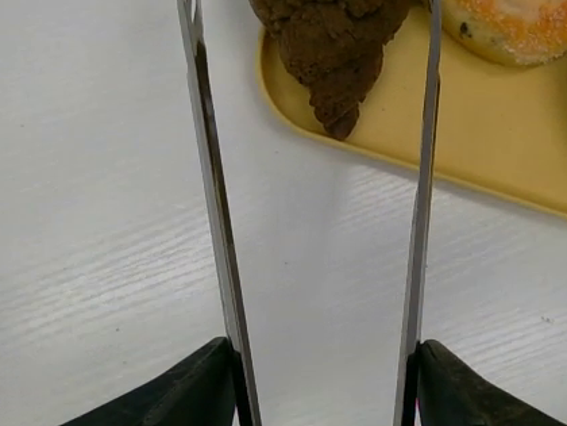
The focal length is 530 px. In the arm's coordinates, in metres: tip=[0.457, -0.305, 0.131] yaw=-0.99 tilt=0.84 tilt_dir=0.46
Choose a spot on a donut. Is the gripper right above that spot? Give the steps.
Donut: at (516, 20)
Spot straight below the gripper: (306, 306)
Gap right in the image ≈ 0.089 m
Gap up in the image ≈ 0.125 m
Image right, in the arm's axes = (cos(yaw), sin(yaw)) = (cos(-0.99), sin(-0.99)) = (0.549, -0.836)
Image up, in the arm's axes = (-sin(yaw), cos(yaw)) = (0.836, 0.549)
Move = gap right · image right + gap up · image up = 0.089 · (0.549, -0.836) + 0.125 · (0.836, 0.549) = (0.153, -0.006) m
New position = tip + move = (0.457, -0.305) + (0.153, -0.006) = (0.610, -0.311) m
Length of the move = √(0.153² + (-0.006)²) = 0.153 m
Lined up (within 0.02 m)? 0.153 ≥ 0.02, so no
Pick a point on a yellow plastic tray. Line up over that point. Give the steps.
Yellow plastic tray: at (513, 139)
Spot straight below the gripper: (306, 306)
Gap right in the image ≈ 0.103 m
Gap up in the image ≈ 0.081 m
Image right, in the arm's axes = (cos(yaw), sin(yaw)) = (cos(-0.99), sin(-0.99)) = (0.549, -0.836)
Image up, in the arm's axes = (-sin(yaw), cos(yaw)) = (0.836, 0.549)
Move = gap right · image right + gap up · image up = 0.103 · (0.549, -0.836) + 0.081 · (0.836, 0.549) = (0.124, -0.042) m
New position = tip + move = (0.457, -0.305) + (0.124, -0.042) = (0.581, -0.347) m
Length of the move = √(0.124² + (-0.042)²) = 0.131 m
Already lined up (within 0.02 m)? 0.131 ≥ 0.02, so no
